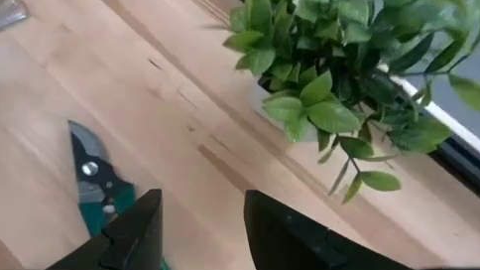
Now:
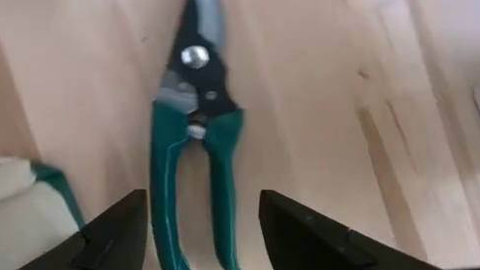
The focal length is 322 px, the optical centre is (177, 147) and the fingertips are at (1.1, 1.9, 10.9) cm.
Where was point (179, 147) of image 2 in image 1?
[102, 221]
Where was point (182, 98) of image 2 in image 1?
[94, 194]
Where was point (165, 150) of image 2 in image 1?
[96, 227]
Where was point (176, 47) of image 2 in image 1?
[77, 167]
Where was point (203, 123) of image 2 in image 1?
[112, 202]
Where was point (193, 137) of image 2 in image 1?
[108, 212]
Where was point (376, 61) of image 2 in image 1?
[193, 118]
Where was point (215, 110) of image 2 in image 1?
[116, 192]
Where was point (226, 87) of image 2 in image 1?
[116, 175]
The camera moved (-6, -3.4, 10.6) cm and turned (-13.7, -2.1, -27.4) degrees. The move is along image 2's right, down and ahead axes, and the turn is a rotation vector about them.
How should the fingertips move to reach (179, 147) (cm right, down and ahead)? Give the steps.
Match in image 1: (102, 221)
Lens distortion: small
Without the rotation = (102, 221) rotated by (13.7, 2.1, 27.4) degrees = (108, 106)
Shift in x = 108 − 179 = -71 px
Pixels from centre = 108 − 177 = -69 px
Depth = (focal length × move right − pixels from centre × move ahead) / shift = (322 × (-6) − (-69) × 10.6) / (-71) = (-1932 − (-731.4)) / (-71) = -1200.6 / (-71) = 16.9 cm
Right of the camera = (x − centre x) × depth / focal length = (179 − 177) × 16.9 / 322 = 0.1 cm
Down from the camera = (y − centre y) × depth / focal length = (147 − 147) × 16.9 / 322 = 0.0 cm
Offset = (right, down, depth) − fingertips = (0.1, 0.0, 16.9) − (1.1, 1.9, 10.9) = (-1.0, -1.9, 6.0) cm
Would the fingertips close on that exact spot? no
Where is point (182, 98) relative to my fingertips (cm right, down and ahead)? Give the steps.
Match in image 1: (94, 194)
Lens distortion: small
Without the rotation = (94, 194) rotated by (13.7, 2.1, 27.4) degrees = (111, 79)
Shift in x = 111 − 182 = -71 px
Pixels from centre = 111 − 177 = -66 px
Depth = (focal length × move right − pixels from centre × move ahead) / shift = (322 × (-6) − (-66) × 10.6) / (-71) = (-1932 − (-699.6)) / (-71) = -1232.4 / (-71) = 17.4 cm
Right of the camera = (x − centre x) × depth / focal length = (182 − 177) × 17.4 / 322 = 0.3 cm
Down from the camera = (y − centre y) × depth / focal length = (98 − 147) × 17.4 / 322 = -2.6 cm
Offset = (right, down, depth) − fingertips = (0.3, -2.6, 17.4) − (1.1, 1.9, 10.9) = (-0.8, -4.5, 6.5) cm
Would the fingertips close on that exact spot? no
